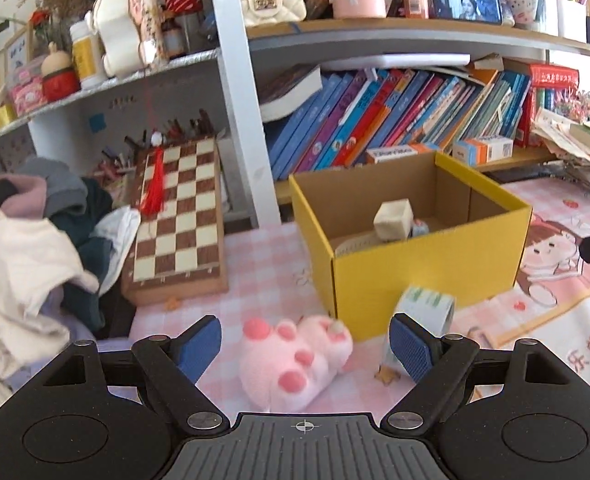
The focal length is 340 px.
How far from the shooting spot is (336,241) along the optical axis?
0.526 meters

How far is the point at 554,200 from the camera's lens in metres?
0.535

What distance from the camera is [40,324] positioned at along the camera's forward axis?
29.4 centimetres

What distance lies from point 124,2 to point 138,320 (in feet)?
1.404

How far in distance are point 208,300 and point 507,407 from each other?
1.396ft

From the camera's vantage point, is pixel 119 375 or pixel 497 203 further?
pixel 497 203

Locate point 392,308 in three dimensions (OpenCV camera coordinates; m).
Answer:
(0.099, 0.070, 0.335)

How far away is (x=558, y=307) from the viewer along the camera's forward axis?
1.070 ft

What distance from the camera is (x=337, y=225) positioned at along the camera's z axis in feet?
1.708

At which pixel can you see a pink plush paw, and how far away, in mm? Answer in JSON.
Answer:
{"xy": [294, 361], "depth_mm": 268}

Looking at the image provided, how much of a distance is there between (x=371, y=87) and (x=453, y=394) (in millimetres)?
617

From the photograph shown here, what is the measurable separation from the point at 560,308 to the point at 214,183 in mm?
517

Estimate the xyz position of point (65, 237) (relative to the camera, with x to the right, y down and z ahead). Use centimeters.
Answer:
(-30.1, -0.3, 37.8)

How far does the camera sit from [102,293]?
1.328 feet

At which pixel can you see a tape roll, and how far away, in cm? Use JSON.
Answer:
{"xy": [424, 306], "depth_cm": 27.3}

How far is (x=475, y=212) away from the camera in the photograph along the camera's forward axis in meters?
0.420

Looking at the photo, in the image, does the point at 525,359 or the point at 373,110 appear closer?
the point at 525,359

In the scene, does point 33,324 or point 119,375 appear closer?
point 119,375

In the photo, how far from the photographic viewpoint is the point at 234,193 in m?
0.643
